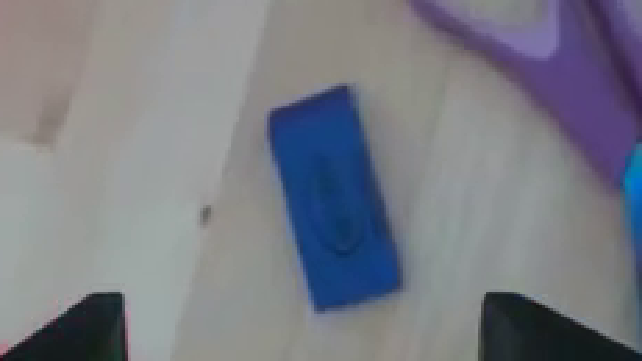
Would you mind estimating how wide the blue eraser is? Tell me briefly. -> Maybe 2.1 cm.
Give an estimate of the overall length of the blue eraser. Tell me briefly. -> Maybe 4.7 cm.
depth from camera for the scissors
Tell me briefly. -> It's about 18.3 cm away.
What's the distance between the blue eraser at pixel 326,181 and the scissors at pixel 629,84? Tell me briefly. -> approx 6.6 cm
Estimate how far from the lens the blue eraser is. Tell me briefly. -> 20.3 cm from the camera.
